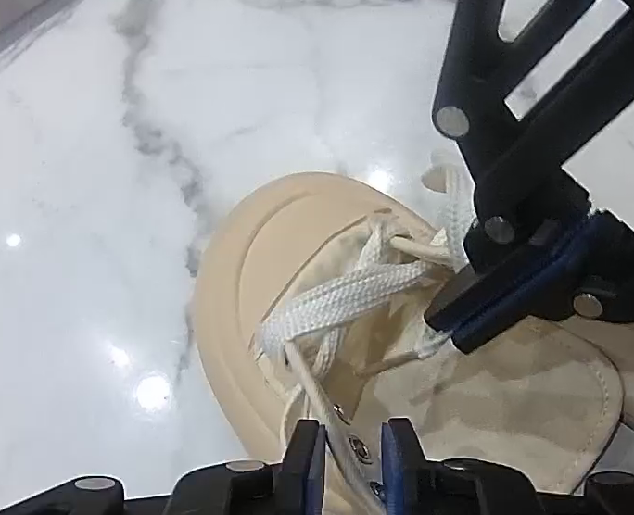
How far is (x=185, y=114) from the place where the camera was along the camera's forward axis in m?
0.38

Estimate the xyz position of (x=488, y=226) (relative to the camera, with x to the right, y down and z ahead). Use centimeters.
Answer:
(4.6, -0.9, 18.4)

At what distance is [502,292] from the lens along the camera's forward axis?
190mm

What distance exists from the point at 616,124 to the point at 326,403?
0.23 meters

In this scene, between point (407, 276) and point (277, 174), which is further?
point (277, 174)

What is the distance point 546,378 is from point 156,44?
339 mm

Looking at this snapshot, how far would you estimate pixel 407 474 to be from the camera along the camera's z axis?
0.374ft

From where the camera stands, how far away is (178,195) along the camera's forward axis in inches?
13.52

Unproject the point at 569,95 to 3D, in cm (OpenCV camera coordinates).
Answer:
(5.5, -3.6, 14.2)

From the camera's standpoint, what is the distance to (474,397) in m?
0.21

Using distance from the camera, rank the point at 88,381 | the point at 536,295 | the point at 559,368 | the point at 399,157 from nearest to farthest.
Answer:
1. the point at 536,295
2. the point at 559,368
3. the point at 88,381
4. the point at 399,157

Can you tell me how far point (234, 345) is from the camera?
0.736 feet

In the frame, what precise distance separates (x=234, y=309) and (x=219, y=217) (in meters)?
0.11

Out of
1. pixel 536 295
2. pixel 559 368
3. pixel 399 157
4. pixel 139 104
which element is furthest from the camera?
pixel 139 104

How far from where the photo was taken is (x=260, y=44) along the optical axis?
0.41 m

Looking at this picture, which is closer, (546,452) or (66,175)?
(546,452)

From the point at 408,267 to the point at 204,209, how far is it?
0.15m

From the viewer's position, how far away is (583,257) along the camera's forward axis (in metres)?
0.17

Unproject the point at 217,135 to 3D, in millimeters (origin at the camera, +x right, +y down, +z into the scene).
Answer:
(-54, -65, 366)

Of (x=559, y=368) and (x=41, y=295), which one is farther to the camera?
(x=41, y=295)

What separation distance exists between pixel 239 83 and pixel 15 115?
15.7cm

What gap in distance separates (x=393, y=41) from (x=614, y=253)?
0.26m

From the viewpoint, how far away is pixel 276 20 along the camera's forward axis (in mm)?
426
